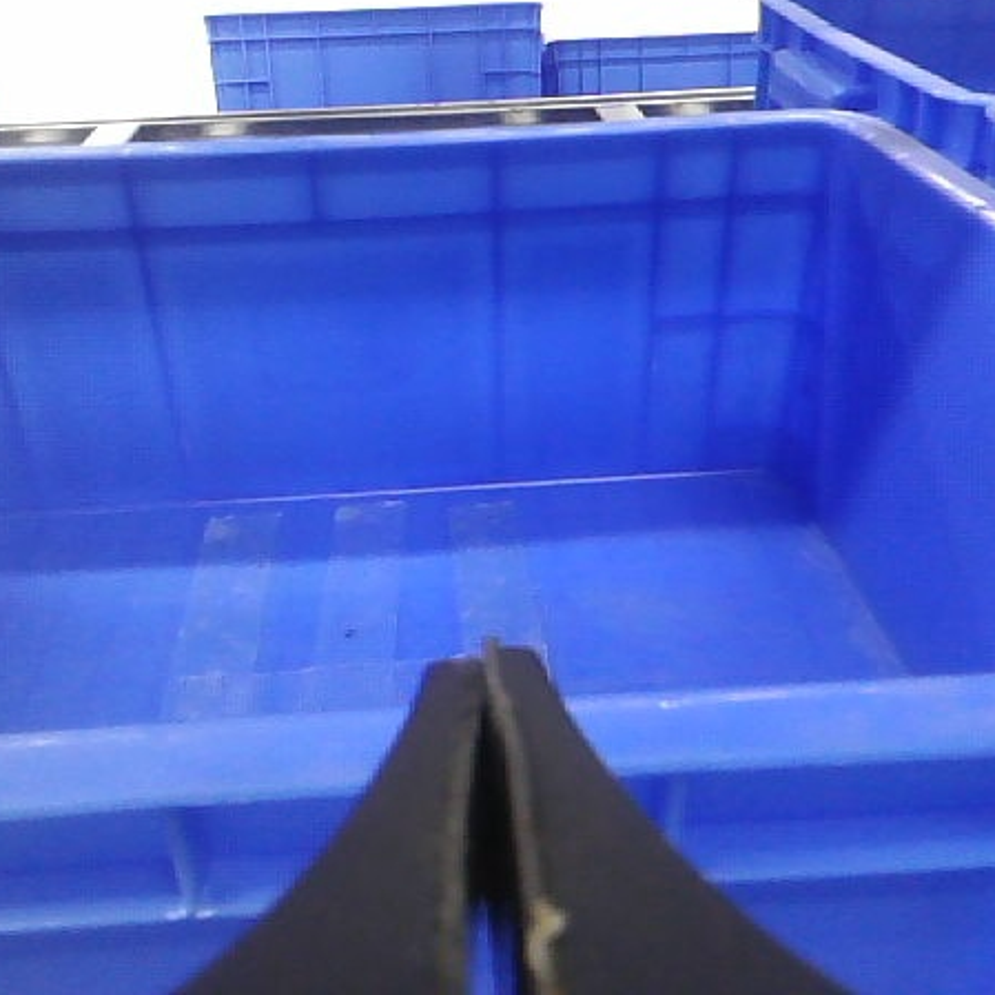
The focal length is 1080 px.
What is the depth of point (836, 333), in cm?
41.5
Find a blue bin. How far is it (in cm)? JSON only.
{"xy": [448, 52], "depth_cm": 109.3}
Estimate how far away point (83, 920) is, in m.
0.153
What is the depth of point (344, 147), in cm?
39.4
